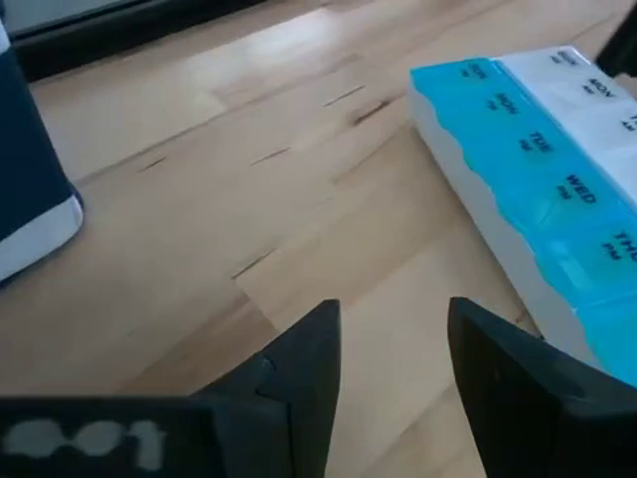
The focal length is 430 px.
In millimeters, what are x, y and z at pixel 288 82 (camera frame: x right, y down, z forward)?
(-17, -94, 261)

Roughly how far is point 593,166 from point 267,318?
5.34 inches

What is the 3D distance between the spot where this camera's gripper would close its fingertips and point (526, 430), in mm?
45

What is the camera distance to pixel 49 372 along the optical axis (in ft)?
0.50

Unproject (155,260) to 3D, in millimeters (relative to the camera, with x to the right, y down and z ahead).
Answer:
(-65, 9, 181)

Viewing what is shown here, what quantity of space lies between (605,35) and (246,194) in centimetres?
28.4

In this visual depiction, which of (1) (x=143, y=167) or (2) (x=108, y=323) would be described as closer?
(2) (x=108, y=323)

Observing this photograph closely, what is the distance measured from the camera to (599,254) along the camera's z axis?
0.13m

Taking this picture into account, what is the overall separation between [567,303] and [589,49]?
24.5 centimetres

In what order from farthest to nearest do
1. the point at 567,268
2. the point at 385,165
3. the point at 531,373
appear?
1. the point at 385,165
2. the point at 567,268
3. the point at 531,373

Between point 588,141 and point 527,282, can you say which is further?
point 588,141

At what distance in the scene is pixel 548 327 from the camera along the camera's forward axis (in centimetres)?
12.7

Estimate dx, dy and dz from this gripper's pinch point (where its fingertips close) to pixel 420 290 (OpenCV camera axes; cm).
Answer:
(1.9, 0.0, 5.6)

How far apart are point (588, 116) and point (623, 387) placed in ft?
0.50

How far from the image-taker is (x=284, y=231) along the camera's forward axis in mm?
187

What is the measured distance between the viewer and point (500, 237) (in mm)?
148

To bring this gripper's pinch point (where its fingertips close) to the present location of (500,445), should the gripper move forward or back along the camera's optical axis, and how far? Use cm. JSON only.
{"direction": "back", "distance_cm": 3.3}

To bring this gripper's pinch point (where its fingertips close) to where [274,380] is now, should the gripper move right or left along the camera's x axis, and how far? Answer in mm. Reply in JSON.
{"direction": "left", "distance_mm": 27}

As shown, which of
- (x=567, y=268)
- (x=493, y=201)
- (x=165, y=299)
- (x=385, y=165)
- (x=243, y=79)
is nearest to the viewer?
(x=567, y=268)

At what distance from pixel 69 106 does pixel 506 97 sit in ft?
0.76

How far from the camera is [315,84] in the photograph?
259 millimetres

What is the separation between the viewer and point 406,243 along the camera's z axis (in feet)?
0.59

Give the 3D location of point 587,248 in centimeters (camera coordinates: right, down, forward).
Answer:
(8.7, 0.3, 13.1)

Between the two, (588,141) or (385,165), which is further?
(385,165)

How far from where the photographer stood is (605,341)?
0.11 m

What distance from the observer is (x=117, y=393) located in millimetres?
146

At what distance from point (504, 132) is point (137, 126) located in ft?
0.61
